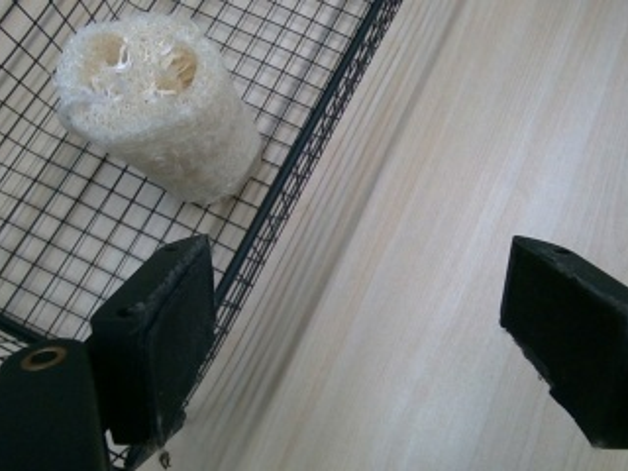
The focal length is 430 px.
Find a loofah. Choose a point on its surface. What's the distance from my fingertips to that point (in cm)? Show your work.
Where the fingertips would meet: pixel (358, 264), depth ≈ 11.4 cm
Loofah: pixel (159, 103), depth ≈ 15.3 cm
Forward = object depth − fingertip depth = 15.3 − 11.4 = 3.9 cm
Right of the fingertips ≈ -6.8 cm
Down from the fingertips ≈ -5.5 cm
Distance = √(forward² + right² + down²) = √(3.9² + (-6.8)² + (-5.5)²) = 9.6 cm
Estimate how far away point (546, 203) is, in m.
0.241
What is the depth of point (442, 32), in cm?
25.9
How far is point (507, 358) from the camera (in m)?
0.222
